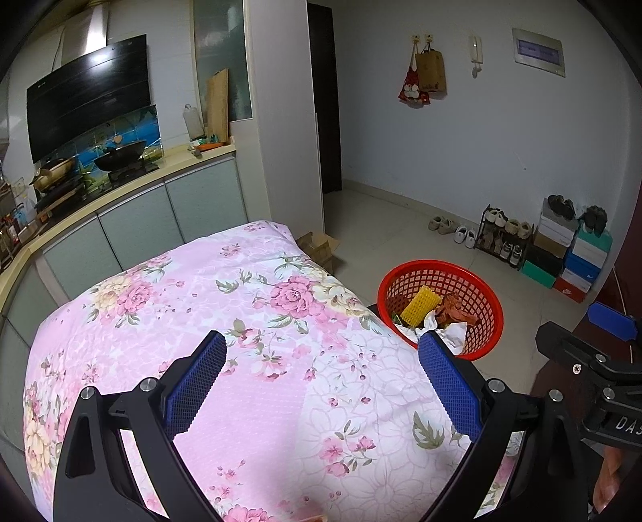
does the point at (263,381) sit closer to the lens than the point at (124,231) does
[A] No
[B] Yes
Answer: B
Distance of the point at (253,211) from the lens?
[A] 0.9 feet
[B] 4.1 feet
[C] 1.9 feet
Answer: B
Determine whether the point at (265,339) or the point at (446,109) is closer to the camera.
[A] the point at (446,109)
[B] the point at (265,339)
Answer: B
